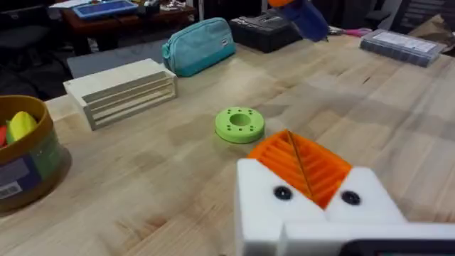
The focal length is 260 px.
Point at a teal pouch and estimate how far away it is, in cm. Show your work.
Position in the image: (201, 45)
Edge pixels: (187, 27), (207, 67)
Apparent span = √((207 − 187)² + (67 − 27)²) = 45 px
True span ≈ 10.5 cm
Depth = focal length × true span / apparent span = 260 × 10.5 / 45 = 60.7 cm
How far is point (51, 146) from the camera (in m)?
0.339
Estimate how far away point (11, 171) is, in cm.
29.5
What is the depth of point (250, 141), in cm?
43.7
